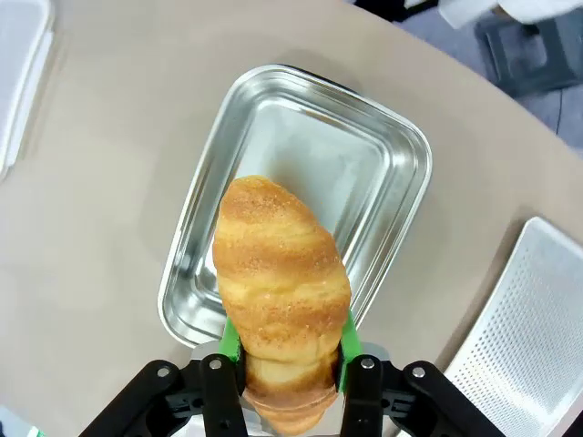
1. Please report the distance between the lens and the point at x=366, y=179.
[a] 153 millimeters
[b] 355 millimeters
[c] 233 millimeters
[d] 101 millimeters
c
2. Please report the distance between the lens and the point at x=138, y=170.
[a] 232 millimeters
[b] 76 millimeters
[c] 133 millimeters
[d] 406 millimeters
a
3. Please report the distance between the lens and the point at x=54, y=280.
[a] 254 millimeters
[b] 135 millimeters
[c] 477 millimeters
a
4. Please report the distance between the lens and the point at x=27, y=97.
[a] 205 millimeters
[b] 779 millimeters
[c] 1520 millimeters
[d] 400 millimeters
a
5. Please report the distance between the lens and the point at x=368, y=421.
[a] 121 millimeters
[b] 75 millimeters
b
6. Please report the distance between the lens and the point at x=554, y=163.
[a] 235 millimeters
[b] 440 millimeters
a
